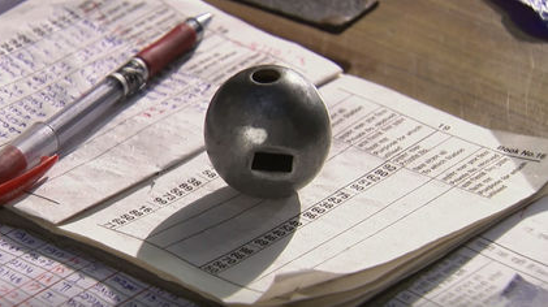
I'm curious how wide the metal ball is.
That'd be about 4.5 centimetres.
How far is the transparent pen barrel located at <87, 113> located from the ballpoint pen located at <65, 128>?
~1.3 centimetres
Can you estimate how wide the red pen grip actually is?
1.0 centimetres wide.
